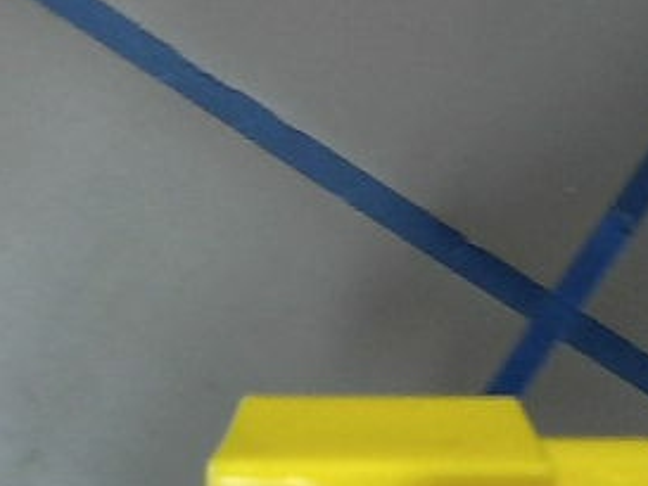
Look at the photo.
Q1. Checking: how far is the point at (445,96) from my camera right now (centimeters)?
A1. 30.3

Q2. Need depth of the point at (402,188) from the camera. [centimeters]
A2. 30.5

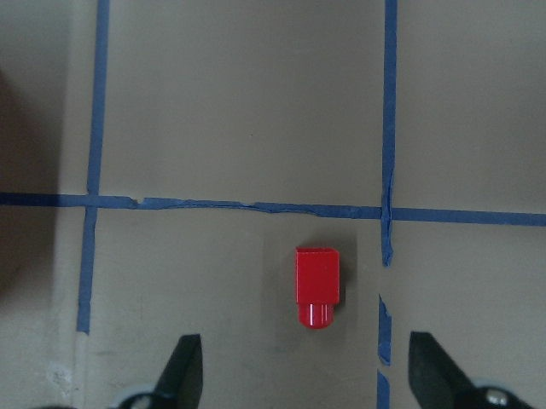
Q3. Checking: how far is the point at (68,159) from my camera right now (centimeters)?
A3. 32.0

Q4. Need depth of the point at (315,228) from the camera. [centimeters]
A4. 31.8

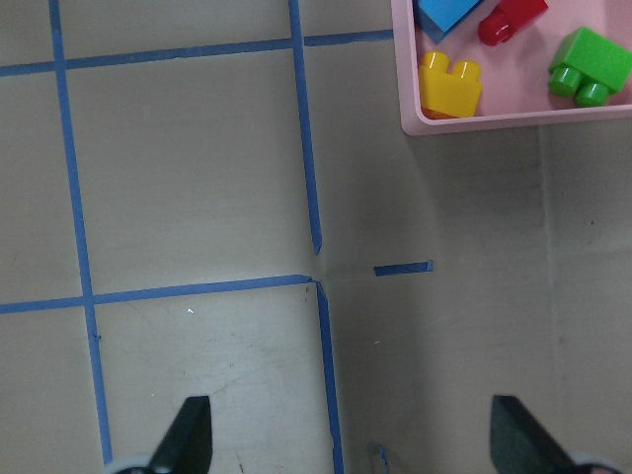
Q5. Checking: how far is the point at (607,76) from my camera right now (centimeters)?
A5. 43.2

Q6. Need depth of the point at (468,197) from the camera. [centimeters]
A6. 47.0

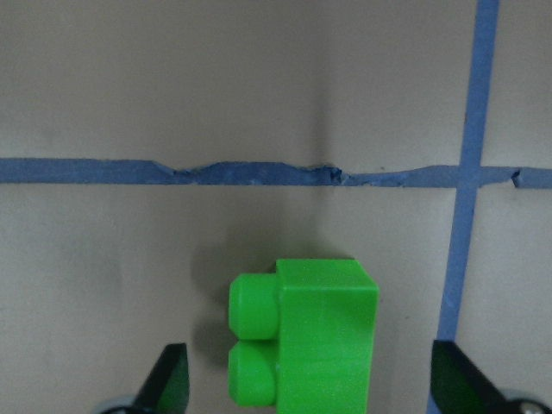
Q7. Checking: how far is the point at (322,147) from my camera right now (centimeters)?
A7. 17.1

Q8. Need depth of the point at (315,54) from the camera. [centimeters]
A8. 16.3

